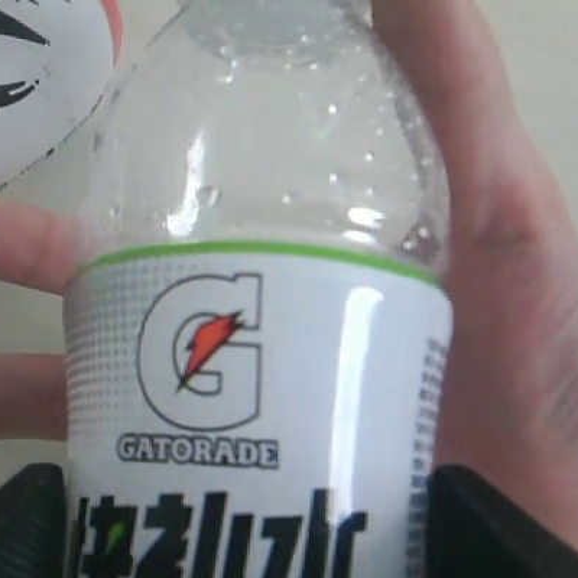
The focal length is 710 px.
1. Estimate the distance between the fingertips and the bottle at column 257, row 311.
Approx. 45 millimeters.
